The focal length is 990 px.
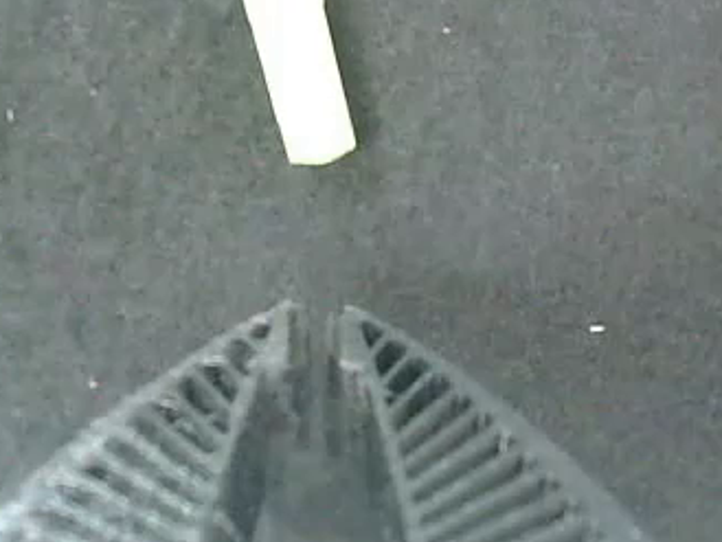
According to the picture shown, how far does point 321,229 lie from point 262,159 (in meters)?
0.013

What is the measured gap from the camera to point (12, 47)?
0.460ft

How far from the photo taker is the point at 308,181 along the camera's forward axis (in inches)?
5.57

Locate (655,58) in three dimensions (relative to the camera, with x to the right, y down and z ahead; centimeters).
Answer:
(4.2, -3.1, 14.1)

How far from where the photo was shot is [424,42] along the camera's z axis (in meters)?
0.141

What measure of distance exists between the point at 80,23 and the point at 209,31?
18 mm

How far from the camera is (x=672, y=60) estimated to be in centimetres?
14.1

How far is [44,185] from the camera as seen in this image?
0.141 meters

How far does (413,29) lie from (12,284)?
0.220 ft

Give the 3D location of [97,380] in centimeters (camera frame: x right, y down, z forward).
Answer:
(-3.7, 1.5, 14.1)

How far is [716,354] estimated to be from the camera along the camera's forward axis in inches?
5.62

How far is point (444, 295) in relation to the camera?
14.2 cm

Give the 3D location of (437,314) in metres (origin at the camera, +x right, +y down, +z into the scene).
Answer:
(0.011, 0.006, 0.142)

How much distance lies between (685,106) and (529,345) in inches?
1.62

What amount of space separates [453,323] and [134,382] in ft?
0.149

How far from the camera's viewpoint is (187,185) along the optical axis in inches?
5.55

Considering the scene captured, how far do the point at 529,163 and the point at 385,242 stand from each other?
2.4cm

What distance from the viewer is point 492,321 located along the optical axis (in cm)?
14.3
